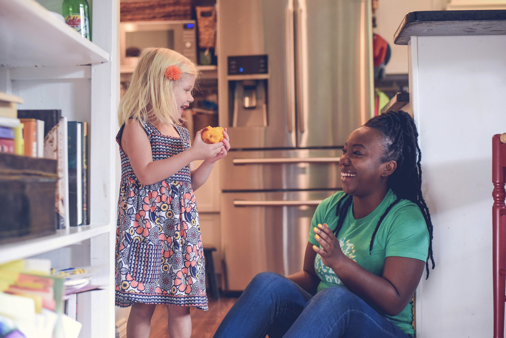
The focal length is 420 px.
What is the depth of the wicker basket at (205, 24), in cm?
297.9
